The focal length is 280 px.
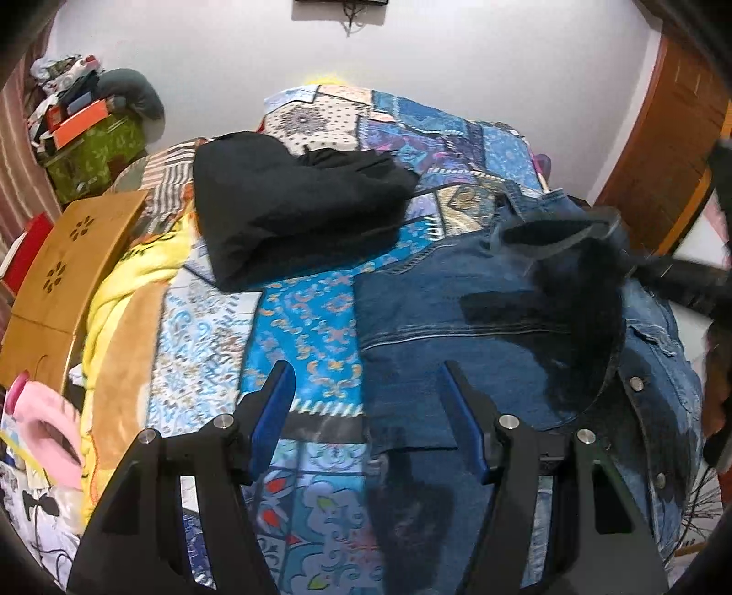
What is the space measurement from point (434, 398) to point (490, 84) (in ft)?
5.204

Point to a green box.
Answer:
(92, 156)

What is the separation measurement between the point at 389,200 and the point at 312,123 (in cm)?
28.4

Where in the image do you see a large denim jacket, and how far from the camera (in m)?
(494, 321), 0.251 m

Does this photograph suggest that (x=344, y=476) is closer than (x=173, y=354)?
Yes

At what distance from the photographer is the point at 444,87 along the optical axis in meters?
1.098

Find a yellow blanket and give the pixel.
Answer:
(124, 284)

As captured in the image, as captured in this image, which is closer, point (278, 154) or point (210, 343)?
point (210, 343)

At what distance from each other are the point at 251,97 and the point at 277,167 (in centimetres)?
113.1

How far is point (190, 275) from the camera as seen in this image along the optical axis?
0.284m

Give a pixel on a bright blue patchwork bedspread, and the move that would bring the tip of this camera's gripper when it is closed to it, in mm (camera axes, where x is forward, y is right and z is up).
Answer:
(316, 330), offset (159, -53, -2)

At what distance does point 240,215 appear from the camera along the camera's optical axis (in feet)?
0.840

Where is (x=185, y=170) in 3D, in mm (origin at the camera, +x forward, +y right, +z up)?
(640, -532, 366)

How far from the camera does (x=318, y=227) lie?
28.8cm

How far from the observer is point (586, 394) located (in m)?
0.183

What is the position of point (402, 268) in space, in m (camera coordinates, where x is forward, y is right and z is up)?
(0.327, 0.041, 0.031)

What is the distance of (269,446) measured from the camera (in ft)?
0.255

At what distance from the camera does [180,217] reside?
1.857 ft

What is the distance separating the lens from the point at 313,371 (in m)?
0.258

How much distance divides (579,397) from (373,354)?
0.648 ft

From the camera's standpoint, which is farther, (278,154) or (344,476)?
(278,154)
